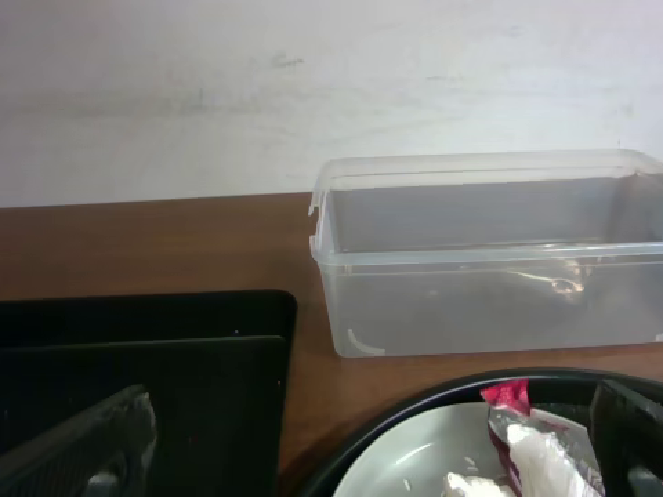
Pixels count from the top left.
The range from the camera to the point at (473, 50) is 54 cm.
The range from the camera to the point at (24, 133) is 61 cm.
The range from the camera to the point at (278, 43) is 55 cm.
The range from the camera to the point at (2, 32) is 55 cm.
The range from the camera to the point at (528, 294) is 30 cm.
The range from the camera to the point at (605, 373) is 28 cm.
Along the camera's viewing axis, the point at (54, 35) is 55 cm out.
